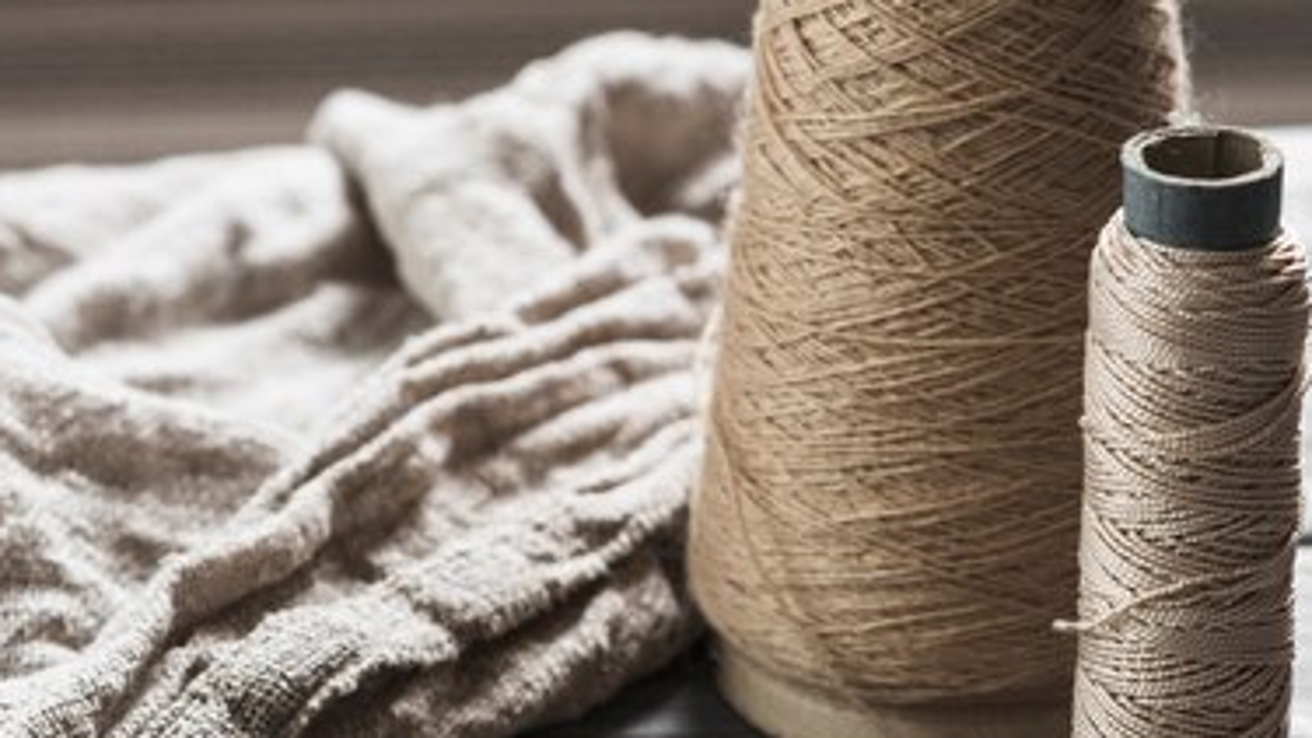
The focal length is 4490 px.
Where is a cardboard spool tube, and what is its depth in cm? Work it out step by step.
Pixel: (1201, 187)
Endpoints: (1124, 180), (1282, 197)
Size in the image = √((1282 - 1124)² + (197 - 180)²) = 159 px
True size ≈ 1.9 cm
Depth = focal length × true size / size in the image = 4490 × 1.9 / 159 = 53.7 cm
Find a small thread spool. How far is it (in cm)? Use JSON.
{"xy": [1187, 547], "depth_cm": 55.8}
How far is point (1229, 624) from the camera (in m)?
0.561
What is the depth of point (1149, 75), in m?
0.585
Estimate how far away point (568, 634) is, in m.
0.642
